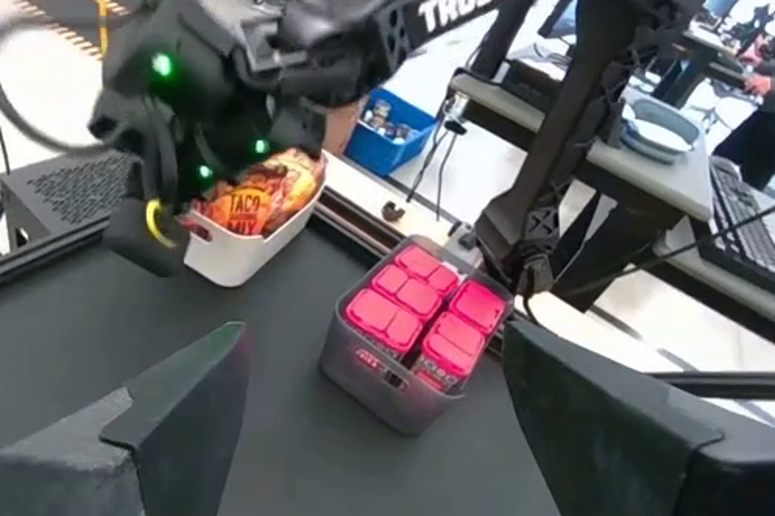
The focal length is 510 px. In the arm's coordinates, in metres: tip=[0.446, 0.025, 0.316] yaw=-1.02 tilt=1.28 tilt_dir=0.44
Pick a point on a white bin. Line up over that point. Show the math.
White bin: at (231, 251)
Going straight down, the gripper lands: below the image
Gap right in the image ≈ -0.026 m
Gap up in the image ≈ 0.333 m
Image right, in the arm's axes = (cos(yaw), sin(yaw)) = (cos(-1.02), sin(-1.02)) = (0.523, -0.852)
Image up, in the arm's axes = (-sin(yaw), cos(yaw)) = (0.852, 0.523)
Move = gap right × image right + gap up × image up = -0.026 × (0.523, -0.852) + 0.333 × (0.852, 0.523) = (0.270, 0.196) m
New position = tip + move = (0.446, 0.025) + (0.270, 0.196) = (0.716, 0.221) m
Distance to move = √(0.270² + 0.196²) = 0.334 m
Lined up already (within 0.02 m)? 0.334 ≥ 0.02, so no
